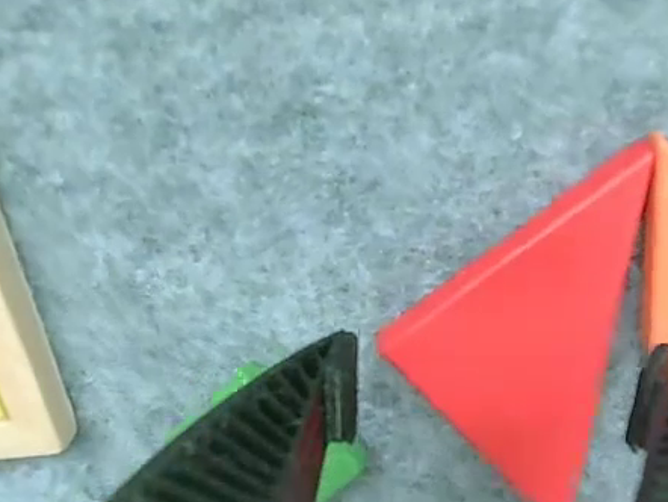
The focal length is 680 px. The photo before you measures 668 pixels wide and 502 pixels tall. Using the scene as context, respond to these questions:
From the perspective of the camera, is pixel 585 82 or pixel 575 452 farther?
pixel 575 452

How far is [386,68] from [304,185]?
0.029 meters

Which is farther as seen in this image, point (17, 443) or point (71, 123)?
point (17, 443)

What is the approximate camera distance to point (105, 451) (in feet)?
0.575

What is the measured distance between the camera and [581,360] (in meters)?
0.138

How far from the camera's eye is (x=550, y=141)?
0.130 m

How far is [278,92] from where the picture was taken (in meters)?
0.133

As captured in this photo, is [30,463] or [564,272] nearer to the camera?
[564,272]

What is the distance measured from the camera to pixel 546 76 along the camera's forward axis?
0.125 metres

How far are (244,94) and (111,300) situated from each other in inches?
2.24

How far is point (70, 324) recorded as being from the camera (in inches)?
6.37

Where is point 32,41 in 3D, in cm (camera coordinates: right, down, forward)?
(-5.7, -4.0, 13.6)

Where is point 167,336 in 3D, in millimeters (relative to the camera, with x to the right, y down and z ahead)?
(-37, 19, 160)

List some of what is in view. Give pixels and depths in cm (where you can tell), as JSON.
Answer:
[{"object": "red triangle", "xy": [534, 331], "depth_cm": 13.6}, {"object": "green square", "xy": [336, 463]}]

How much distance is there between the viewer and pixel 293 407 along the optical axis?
0.108 meters

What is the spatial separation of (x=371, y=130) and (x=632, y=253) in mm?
60

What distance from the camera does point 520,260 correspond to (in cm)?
13.1

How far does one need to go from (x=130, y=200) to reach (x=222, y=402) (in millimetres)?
60
